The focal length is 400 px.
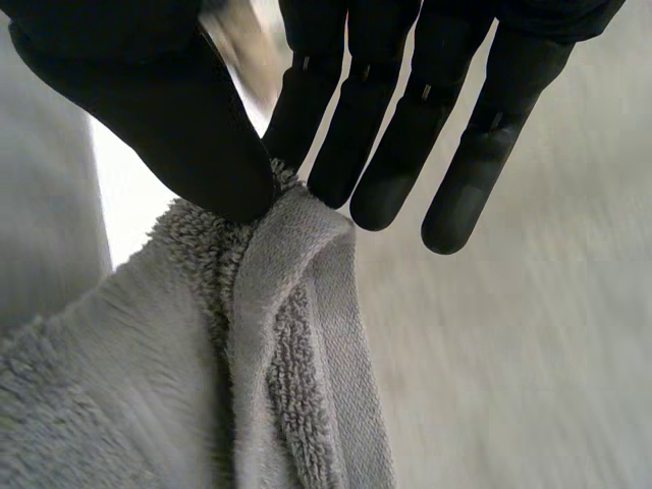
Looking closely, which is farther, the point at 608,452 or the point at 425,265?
the point at 425,265

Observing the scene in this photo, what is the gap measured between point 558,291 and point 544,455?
0.695ft

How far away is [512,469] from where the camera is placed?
1.678ft

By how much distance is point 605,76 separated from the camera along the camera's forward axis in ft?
1.99

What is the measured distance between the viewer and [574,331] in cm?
52.8

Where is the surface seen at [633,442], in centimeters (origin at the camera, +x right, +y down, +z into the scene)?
(36.8, 23.8, 47.1)

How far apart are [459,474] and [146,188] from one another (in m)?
0.53

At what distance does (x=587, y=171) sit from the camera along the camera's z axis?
579mm

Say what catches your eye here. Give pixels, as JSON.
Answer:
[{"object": "towel", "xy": [281, 346]}]

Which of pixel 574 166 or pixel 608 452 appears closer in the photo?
pixel 608 452

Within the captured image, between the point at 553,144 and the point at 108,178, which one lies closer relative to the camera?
the point at 108,178

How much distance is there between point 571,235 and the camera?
0.56 m

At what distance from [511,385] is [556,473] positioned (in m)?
0.11

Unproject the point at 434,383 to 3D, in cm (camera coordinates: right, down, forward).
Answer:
(16.3, 20.7, 58.1)

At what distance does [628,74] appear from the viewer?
1.949ft

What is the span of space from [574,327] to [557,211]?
0.17m

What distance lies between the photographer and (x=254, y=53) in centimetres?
60.9

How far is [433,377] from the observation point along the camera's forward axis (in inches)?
22.99
